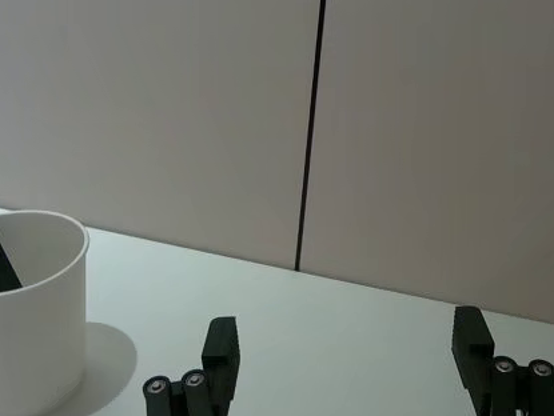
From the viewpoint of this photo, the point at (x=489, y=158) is four hundred seven millimetres away.
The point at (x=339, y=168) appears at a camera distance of four hundred fifty-two millimetres.
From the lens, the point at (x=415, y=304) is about four hundred ninety millimetres away.
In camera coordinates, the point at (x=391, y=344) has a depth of four hundred fifty-eight millimetres.
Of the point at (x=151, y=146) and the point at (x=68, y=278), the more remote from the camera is the point at (x=151, y=146).
